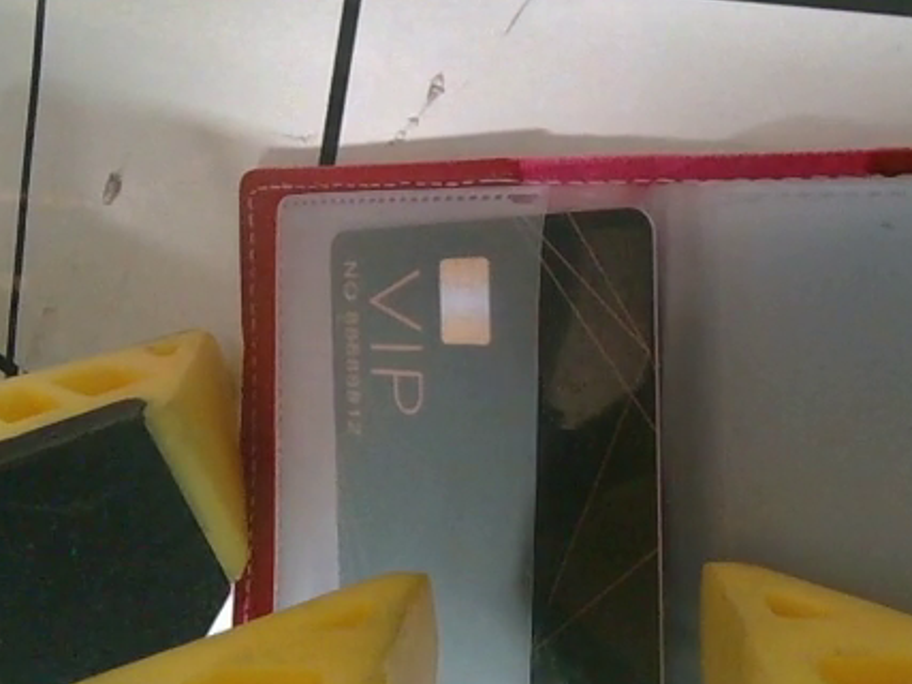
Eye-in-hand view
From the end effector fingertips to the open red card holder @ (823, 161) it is 5.7 cm.
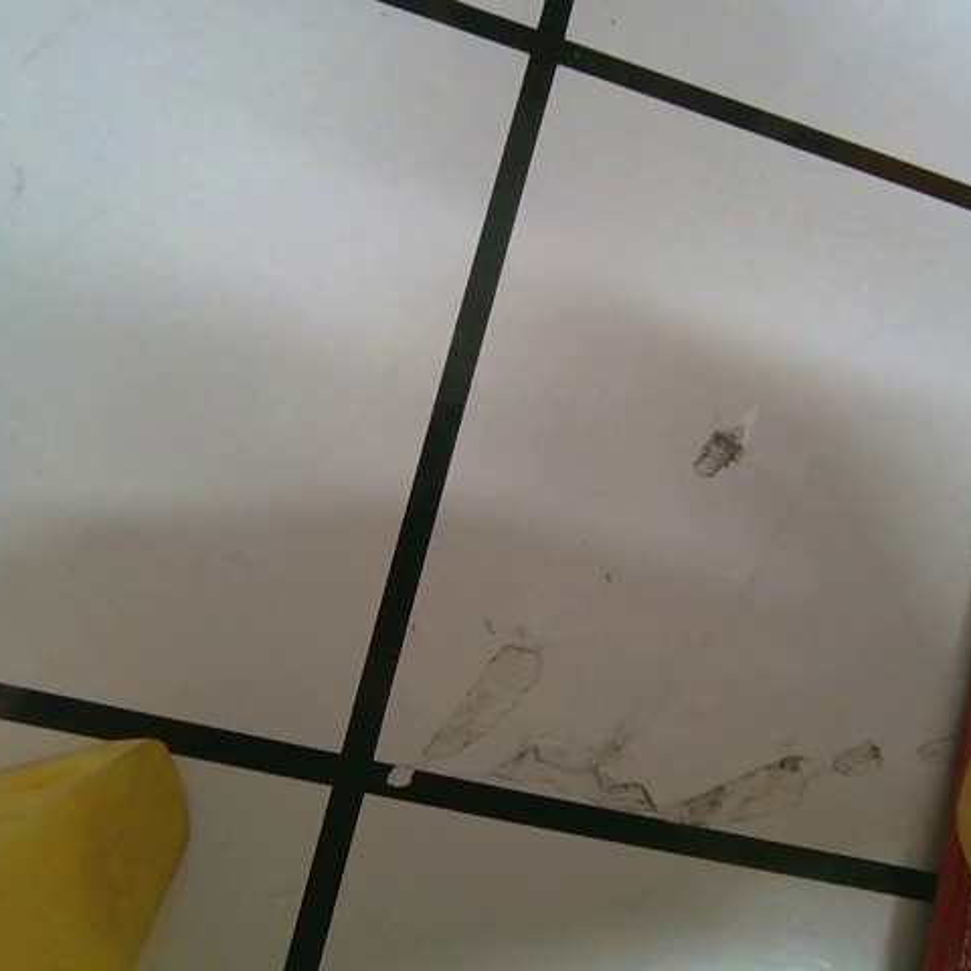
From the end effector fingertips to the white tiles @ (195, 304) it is 7.4 cm.
